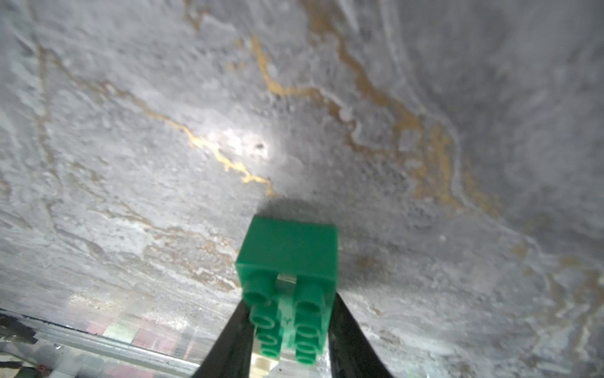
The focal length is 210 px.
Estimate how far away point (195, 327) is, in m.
0.163
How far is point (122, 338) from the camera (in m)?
0.227
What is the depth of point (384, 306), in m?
0.103
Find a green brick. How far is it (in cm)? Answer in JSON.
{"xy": [286, 264], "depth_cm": 6.7}
